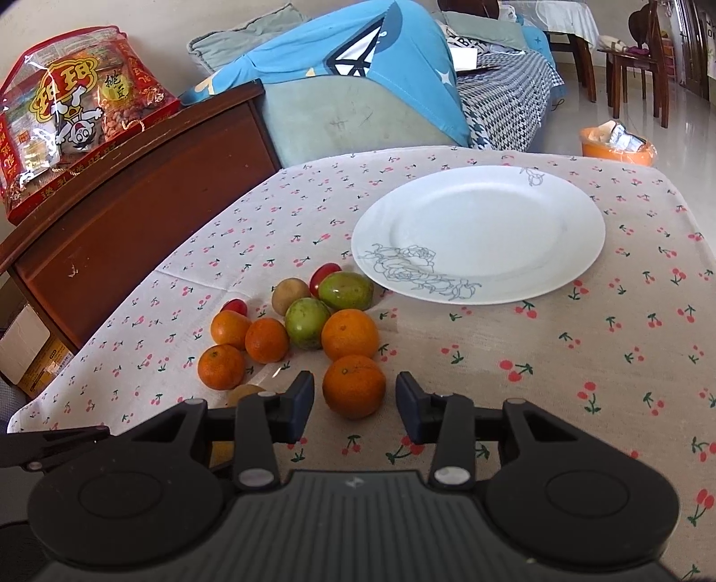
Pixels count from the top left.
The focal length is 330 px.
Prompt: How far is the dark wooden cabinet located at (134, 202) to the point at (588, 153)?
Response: About 861 millimeters apart.

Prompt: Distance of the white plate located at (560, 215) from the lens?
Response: I'd say 221 millimeters.

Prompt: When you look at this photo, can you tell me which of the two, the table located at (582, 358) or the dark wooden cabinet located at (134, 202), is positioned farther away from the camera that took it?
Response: The dark wooden cabinet, I'd say.

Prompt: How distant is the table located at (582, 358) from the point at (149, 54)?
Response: Looks like 1016 millimeters.

